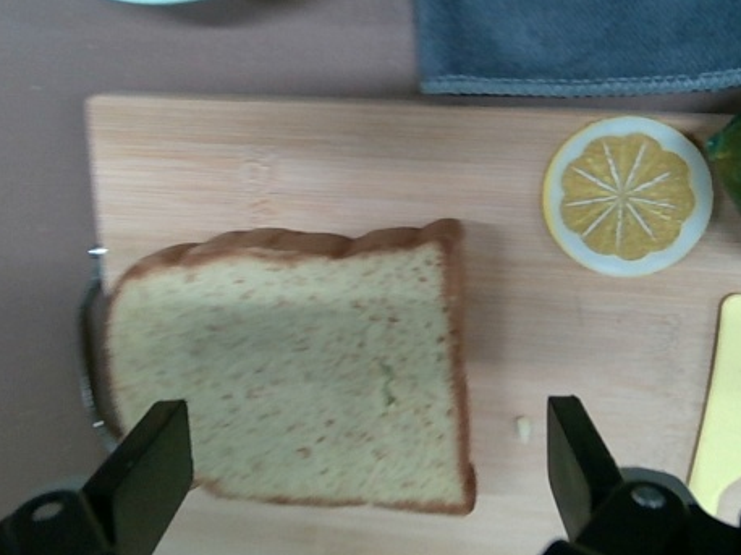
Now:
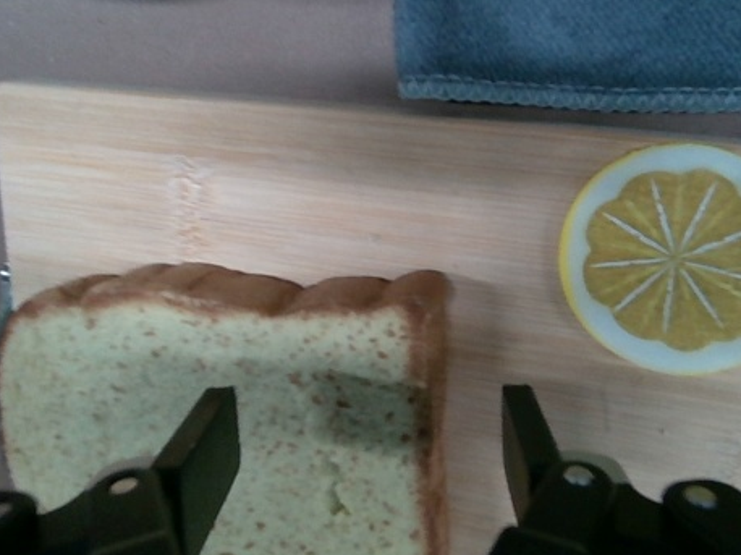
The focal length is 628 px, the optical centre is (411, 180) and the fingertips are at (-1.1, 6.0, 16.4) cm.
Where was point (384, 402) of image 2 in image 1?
[424, 314]
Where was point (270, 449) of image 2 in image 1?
[338, 360]
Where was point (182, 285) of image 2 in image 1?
[263, 242]
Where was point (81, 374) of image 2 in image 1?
[181, 320]
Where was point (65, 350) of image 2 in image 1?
[167, 302]
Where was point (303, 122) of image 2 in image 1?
[349, 114]
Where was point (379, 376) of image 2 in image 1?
[420, 295]
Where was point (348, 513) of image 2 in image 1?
[398, 403]
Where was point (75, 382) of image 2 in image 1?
[175, 327]
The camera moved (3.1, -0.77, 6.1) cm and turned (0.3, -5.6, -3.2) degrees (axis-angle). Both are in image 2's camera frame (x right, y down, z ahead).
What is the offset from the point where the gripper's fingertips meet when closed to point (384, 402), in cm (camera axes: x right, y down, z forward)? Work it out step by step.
Match in image 1: (424, 314)
Lens distortion: small
With the camera's turn undone = (424, 314) rotated by (-0.3, 5.6, 3.2) degrees = (478, 321)
Disparity in x = 478 - 384 = 94 px
Pixels from centre = 478 - 411 = 67 px
Depth = (focal length * move right - pixels from centre * move ahead) / disparity = (628 * 3.1 - 67 * 6.1) / 94 = (1946.8 - 408.7) / 94 = 1538.1 / 94 = 16.4 cm
Right of the camera = (x - centre x) * depth / focal length = (384 - 411) * 16.4 / 628 = -0.7 cm
Down from the camera = (y - centre y) * depth / focal length = (402 - 180) * 16.4 / 628 = 5.8 cm
Offset = (right, down, depth) - fingertips = (-0.7, 5.8, 16.4) - (-1.1, 6.0, 16.4) = (0.4, -0.2, 0.0) cm
If I closed now, would that point be between the fingertips? yes
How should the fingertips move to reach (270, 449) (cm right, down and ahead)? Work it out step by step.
Match in image 1: (338, 360)
Lens distortion: small
With the camera's turn undone = (338, 360) rotated by (-0.3, 5.6, 3.2) degrees = (390, 360)
Disparity in x = 390 - 270 = 120 px
Pixels from centre = 390 - 411 = -21 px
Depth = (focal length * move right - pixels from centre * move ahead) / disparity = (628 * 3.1 - (-21) * 6.1) / 120 = (1946.8 - (-128.1)) / 120 = 2074.9 / 120 = 17.3 cm
Right of the camera = (x - centre x) * depth / focal length = (270 - 411) * 17.3 / 628 = -3.9 cm
Down from the camera = (y - centre y) * depth / focal length = (449 - 180) * 17.3 / 628 = 7.4 cm
Offset = (right, down, depth) - fingertips = (-3.9, 7.4, 17.3) - (-1.1, 6.0, 16.4) = (-2.8, 1.4, 0.9) cm
If I closed now, would that point be between the fingertips? maybe
